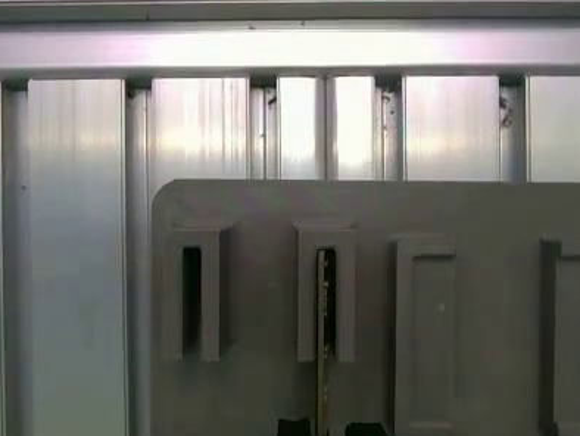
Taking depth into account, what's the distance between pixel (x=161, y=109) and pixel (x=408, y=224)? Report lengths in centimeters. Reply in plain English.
roughly 8.5 cm
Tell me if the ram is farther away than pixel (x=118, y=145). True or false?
false
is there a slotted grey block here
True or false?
true
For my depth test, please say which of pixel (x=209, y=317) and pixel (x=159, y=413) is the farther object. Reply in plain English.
I'd go with pixel (x=159, y=413).
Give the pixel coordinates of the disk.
I can't spot any disk.
